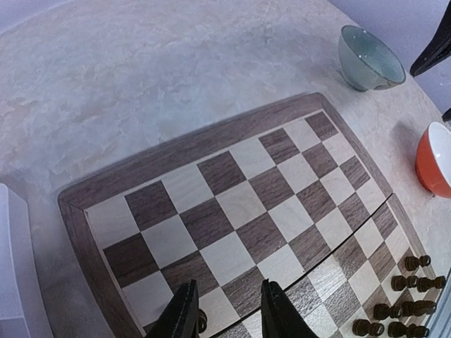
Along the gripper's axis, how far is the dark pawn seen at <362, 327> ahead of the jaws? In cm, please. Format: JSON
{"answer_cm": 1.8}
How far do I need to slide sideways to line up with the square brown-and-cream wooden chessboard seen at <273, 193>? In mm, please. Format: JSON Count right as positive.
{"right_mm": 37}
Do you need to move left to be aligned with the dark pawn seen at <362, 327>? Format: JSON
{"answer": false}
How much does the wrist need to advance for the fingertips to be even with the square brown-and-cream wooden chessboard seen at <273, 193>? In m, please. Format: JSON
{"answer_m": 0.107}
